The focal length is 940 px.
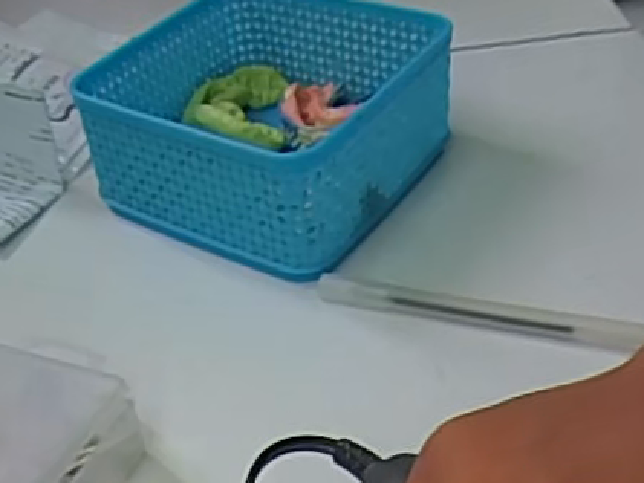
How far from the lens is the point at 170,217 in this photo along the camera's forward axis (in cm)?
40.7

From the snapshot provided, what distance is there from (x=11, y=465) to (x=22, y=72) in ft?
0.955

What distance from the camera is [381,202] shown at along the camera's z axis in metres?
0.408

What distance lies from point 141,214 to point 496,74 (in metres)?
0.210

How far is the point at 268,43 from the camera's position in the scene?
48.8 cm

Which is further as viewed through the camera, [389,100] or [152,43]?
[152,43]

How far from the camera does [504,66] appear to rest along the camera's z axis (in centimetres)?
51.1

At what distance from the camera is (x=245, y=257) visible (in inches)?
15.41

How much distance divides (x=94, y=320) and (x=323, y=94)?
0.521 feet

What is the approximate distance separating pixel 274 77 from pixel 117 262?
0.131 m

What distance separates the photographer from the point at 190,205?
1.293 ft

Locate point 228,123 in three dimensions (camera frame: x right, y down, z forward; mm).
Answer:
(-44, -55, 436)

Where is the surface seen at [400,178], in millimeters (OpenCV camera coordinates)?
(34, -28, 413)

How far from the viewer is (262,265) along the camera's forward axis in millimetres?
389

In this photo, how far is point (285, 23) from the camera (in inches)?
18.71

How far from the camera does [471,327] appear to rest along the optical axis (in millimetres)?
358

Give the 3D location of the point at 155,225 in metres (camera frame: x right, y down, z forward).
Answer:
(-0.074, -0.007, 0.416)

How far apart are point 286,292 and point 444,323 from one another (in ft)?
0.217

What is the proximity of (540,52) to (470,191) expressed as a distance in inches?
4.79
